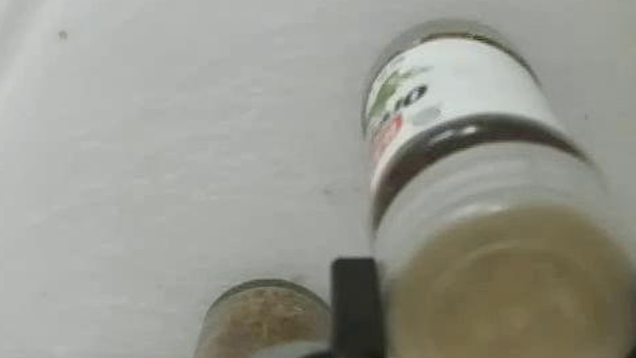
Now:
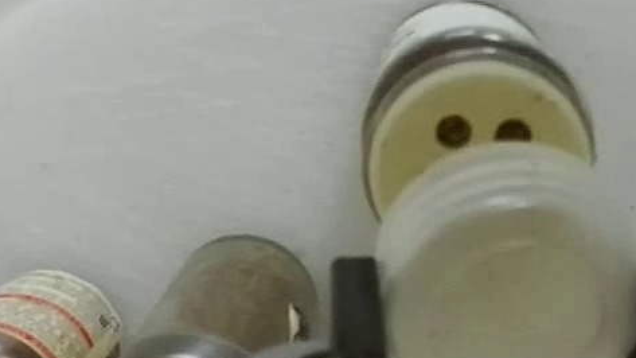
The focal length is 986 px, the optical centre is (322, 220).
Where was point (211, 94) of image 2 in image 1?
[160, 173]
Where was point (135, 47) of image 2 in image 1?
[74, 160]
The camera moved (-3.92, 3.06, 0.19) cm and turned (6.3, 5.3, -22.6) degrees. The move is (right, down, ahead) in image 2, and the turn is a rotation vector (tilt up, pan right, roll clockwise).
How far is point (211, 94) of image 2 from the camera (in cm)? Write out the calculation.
Same point in image 1: (160, 173)
Lens distortion: small
Corrected for the turn = (160, 173) rotated by (-6.3, -5.3, 22.6) degrees = (77, 201)
Disparity in x = 77 − 211 = -134 px
Pixels from centre = 77 − 322 = -245 px
Depth = (focal length × move right − pixels from centre × move ahead) / disparity = (986 × (-3.92) − (-245) × 0.19) / (-134) = (-3865.12 − (-46.55)) / (-134) = -3818.57 / (-134) = 28.5 cm
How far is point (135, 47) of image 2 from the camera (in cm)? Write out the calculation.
Same point in image 1: (74, 160)
Lens distortion: small
Corrected for the turn = (74, 160) rotated by (-6.3, -5.3, 22.6) degrees = (1, 155)
Disparity in x = 1 − 135 = -134 px
Pixels from centre = 1 − 322 = -321 px
Depth = (focal length × move right − pixels from centre × move ahead) / disparity = (986 × (-3.92) − (-321) × 0.19) / (-134) = (-3865.12 − (-60.99)) / (-134) = -3804.13 / (-134) = 28.4 cm
